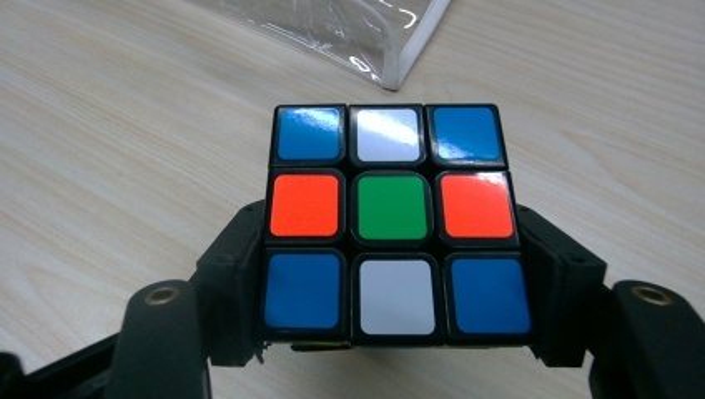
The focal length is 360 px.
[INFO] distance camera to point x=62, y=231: 172 millimetres
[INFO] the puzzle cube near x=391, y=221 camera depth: 84 millimetres
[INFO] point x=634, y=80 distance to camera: 216 millimetres
